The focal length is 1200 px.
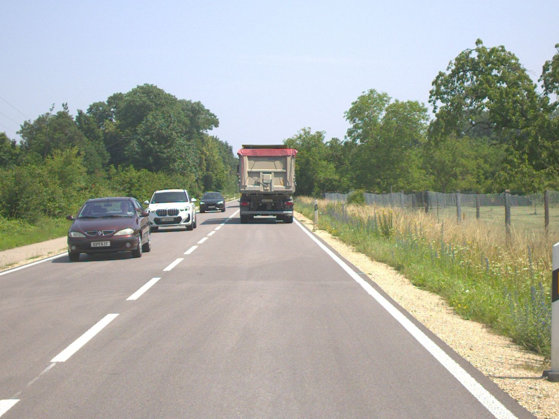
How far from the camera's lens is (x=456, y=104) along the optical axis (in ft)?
143

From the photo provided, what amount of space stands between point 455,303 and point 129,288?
512 cm

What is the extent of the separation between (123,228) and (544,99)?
67.0 feet

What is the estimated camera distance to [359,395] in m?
8.97

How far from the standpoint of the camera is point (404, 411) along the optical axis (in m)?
8.37

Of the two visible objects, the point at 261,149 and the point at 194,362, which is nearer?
the point at 194,362

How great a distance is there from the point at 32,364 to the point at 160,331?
2.31 m

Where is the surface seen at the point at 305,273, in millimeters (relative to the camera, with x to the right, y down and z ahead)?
(469, 1145, 21670)

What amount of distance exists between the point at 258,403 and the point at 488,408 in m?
1.62

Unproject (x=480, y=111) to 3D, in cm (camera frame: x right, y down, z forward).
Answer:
(718, -347, 4299)

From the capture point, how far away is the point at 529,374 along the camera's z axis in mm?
10419

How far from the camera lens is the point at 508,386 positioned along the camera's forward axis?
9554mm

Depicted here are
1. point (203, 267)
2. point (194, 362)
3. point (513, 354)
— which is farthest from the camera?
point (203, 267)

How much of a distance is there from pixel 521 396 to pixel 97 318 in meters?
6.59

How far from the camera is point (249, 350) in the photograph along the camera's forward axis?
11452 millimetres

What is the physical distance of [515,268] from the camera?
19787 mm

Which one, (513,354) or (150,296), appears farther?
(150,296)

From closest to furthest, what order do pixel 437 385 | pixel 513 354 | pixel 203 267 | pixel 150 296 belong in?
pixel 437 385
pixel 513 354
pixel 150 296
pixel 203 267

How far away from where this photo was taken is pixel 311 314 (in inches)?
574

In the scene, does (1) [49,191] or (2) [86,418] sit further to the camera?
(1) [49,191]

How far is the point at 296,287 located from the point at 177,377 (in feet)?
28.6

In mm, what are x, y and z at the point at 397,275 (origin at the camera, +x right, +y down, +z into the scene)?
(2204, 1216, 22387)

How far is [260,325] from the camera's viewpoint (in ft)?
44.2
